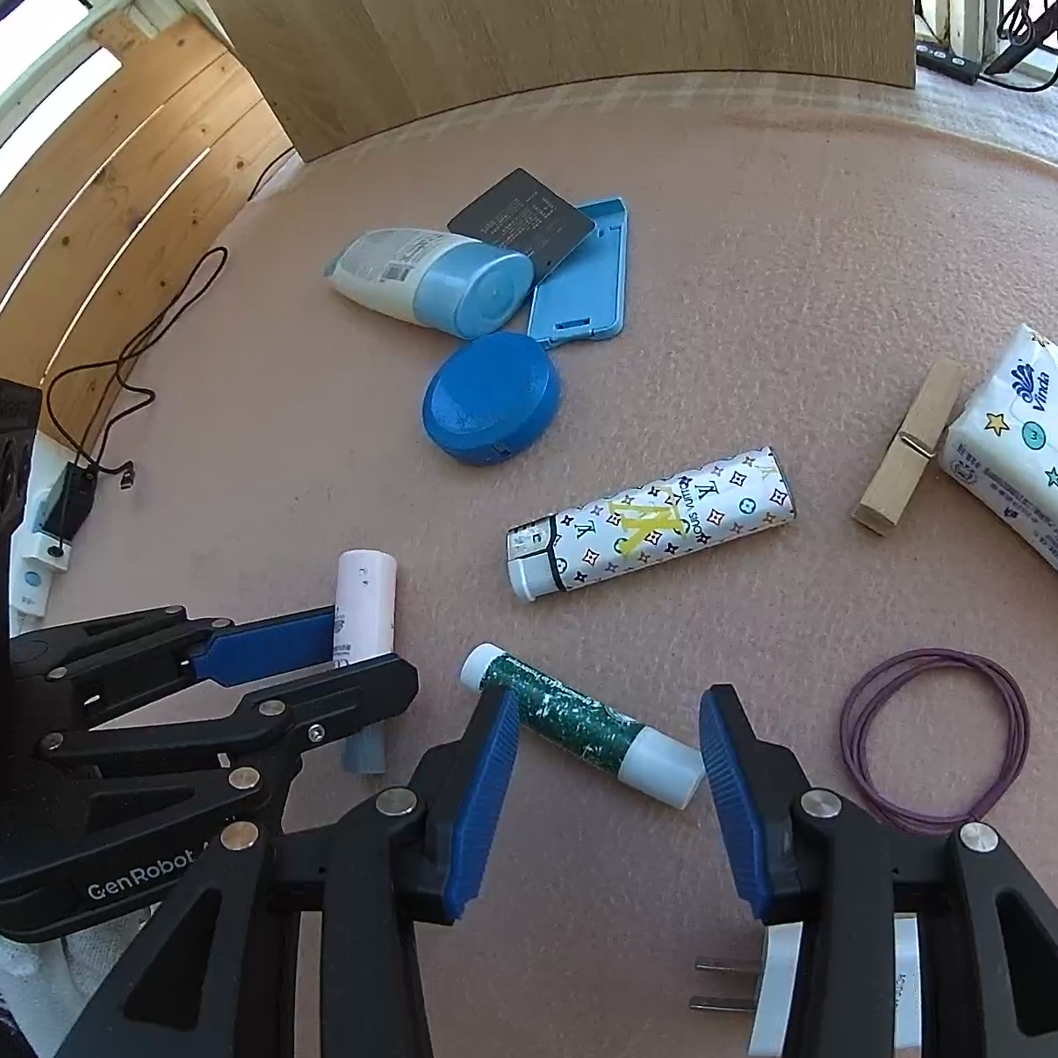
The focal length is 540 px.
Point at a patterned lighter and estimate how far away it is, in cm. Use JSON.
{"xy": [615, 535], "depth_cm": 14.5}
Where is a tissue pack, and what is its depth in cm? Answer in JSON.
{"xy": [1045, 443], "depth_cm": 10.0}
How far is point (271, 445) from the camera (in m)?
0.223
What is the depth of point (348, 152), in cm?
34.6
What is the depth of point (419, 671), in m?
0.162
